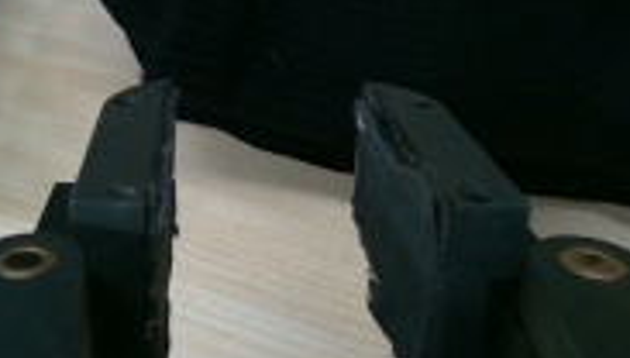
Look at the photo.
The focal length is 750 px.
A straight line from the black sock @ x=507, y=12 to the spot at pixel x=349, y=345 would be 86 millimeters long.
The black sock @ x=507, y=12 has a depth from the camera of 176 millimeters.
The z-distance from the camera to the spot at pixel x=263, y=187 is 189 millimeters.
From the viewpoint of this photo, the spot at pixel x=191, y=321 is 188 millimeters away.
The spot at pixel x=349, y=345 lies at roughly 184 millimeters from the camera.
